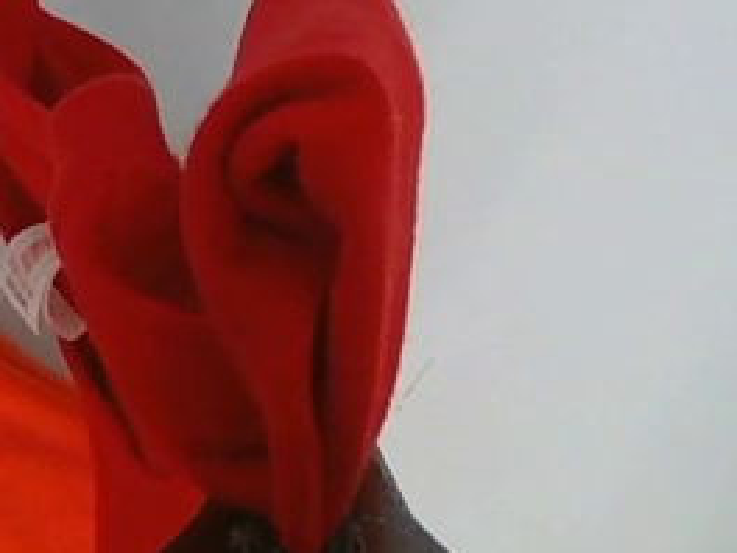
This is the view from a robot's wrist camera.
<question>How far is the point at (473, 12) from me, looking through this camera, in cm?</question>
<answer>42.7</answer>
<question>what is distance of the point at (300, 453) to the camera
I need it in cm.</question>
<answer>10.8</answer>
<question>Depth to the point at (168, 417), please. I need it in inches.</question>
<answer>4.7</answer>
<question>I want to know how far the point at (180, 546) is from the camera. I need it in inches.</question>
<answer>3.9</answer>
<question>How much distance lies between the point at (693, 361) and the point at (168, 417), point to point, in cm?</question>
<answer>37.4</answer>
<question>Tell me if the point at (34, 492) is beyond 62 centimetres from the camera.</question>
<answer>no</answer>
